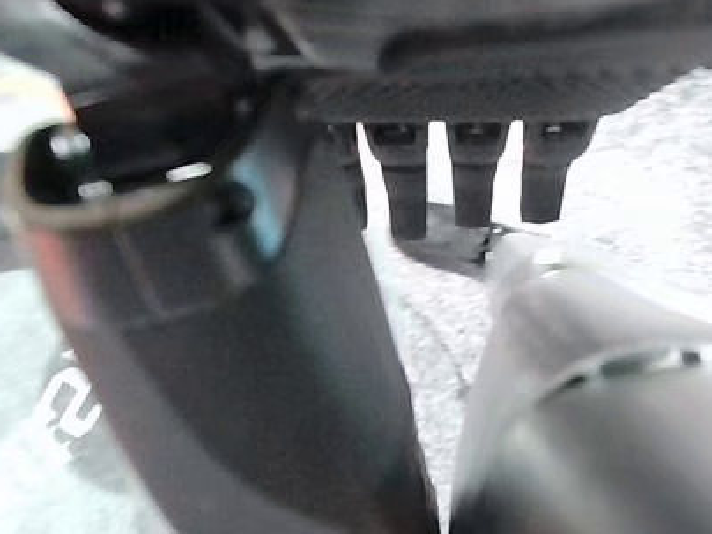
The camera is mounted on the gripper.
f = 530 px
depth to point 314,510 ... 8.4 cm.
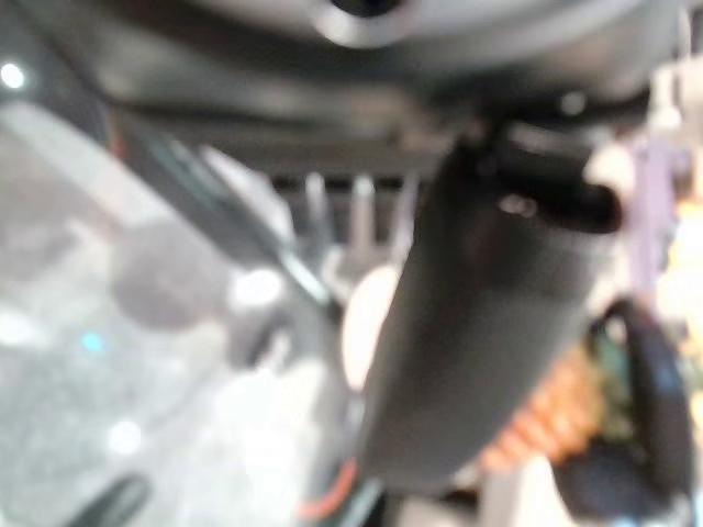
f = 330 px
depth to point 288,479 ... 35.3 cm.
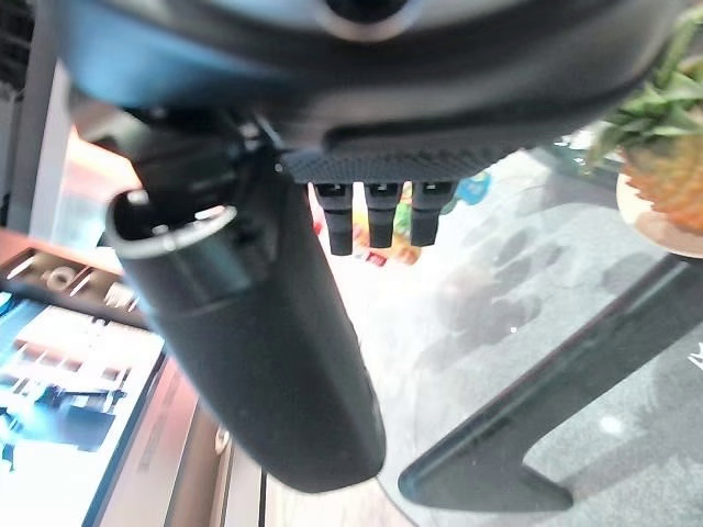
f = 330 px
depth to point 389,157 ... 6.9 cm.
